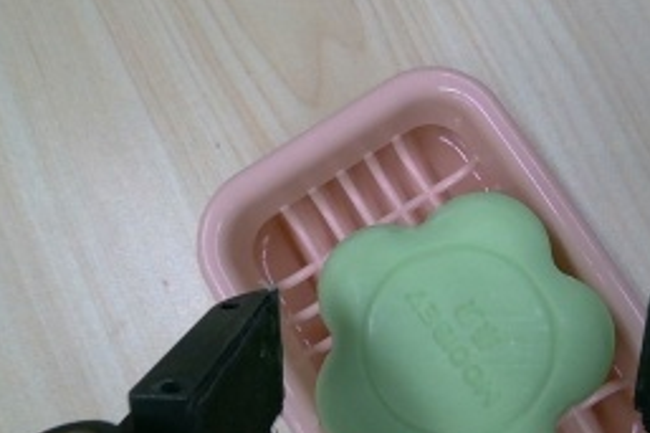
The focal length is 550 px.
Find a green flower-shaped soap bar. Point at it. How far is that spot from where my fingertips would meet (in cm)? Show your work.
Where the fingertips would meet: at (449, 315), depth ~ 11.2 cm
Green flower-shaped soap bar: at (471, 332), depth ~ 11.3 cm
Ahead = object depth - fingertip depth = 11.3 - 11.2 = 0.1 cm
Right of the fingertips ~ 0.5 cm
Down from the fingertips ~ 0.4 cm
Distance = sqrt(ahead**2 + right**2 + down**2) = sqrt(0.1**2 + 0.5**2 + 0.4**2) = 0.6 cm
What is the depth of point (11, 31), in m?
0.18
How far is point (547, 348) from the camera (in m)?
0.11
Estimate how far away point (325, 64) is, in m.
0.17
